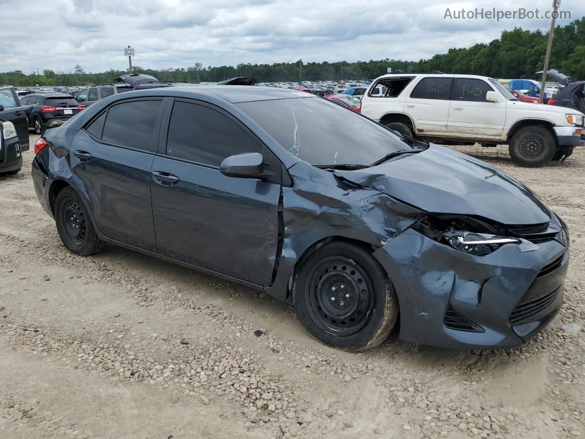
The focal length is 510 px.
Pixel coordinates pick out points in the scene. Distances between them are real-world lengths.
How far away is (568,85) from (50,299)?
14.9m

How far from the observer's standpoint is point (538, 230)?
3.11 m

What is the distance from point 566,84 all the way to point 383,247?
566 inches

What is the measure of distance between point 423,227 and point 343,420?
3.75 feet

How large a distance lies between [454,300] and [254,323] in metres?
1.48

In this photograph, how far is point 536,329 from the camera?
3.01 m

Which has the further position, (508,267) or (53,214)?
(53,214)

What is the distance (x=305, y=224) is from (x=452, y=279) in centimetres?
95

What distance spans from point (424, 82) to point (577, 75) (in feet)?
191

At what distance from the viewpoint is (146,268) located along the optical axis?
473cm

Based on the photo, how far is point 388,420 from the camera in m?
2.66

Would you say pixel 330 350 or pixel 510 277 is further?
pixel 330 350

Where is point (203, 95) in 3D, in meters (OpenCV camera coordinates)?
(-0.69, -0.96, 3.89)

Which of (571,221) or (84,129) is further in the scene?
(571,221)

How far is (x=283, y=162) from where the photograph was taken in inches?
132

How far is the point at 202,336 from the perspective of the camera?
11.5 feet

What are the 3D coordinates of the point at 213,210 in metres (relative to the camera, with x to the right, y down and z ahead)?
(-0.56, -0.07, 3.62)

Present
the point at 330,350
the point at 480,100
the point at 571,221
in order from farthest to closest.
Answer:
the point at 480,100 > the point at 571,221 > the point at 330,350

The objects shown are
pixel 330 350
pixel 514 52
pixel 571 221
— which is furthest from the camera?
pixel 514 52

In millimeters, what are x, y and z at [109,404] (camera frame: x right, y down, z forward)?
(-1004, 1017, 2781)

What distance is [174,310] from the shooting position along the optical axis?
390cm

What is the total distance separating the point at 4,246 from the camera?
213 inches

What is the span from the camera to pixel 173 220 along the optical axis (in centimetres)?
388
